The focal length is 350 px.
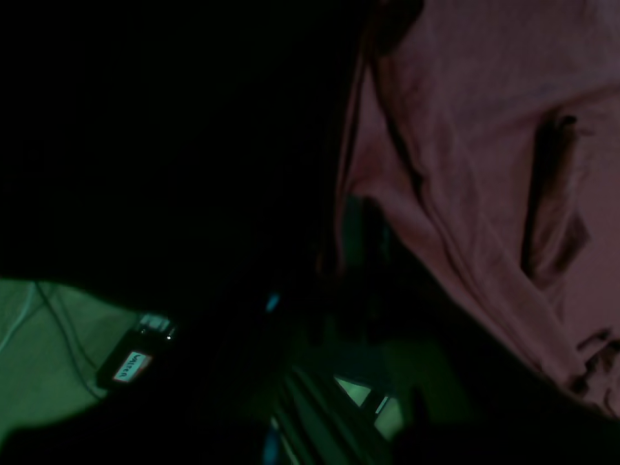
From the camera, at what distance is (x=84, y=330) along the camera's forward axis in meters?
0.844

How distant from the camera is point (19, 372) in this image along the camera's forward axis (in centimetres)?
80.9

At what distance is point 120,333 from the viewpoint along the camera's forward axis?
877 mm

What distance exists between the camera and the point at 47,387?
843 mm

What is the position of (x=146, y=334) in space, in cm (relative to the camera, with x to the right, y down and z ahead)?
(-37.4, 23.5, 84.0)

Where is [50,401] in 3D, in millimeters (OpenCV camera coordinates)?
(-599, 393, 855)

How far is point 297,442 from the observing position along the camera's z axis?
14.59 inches

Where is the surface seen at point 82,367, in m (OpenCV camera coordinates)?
(-0.531, 0.317, 0.864)

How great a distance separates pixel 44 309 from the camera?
0.800 meters

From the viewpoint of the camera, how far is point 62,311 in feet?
2.673

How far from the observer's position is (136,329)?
83.6 centimetres

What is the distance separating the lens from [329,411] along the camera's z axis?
0.363 metres
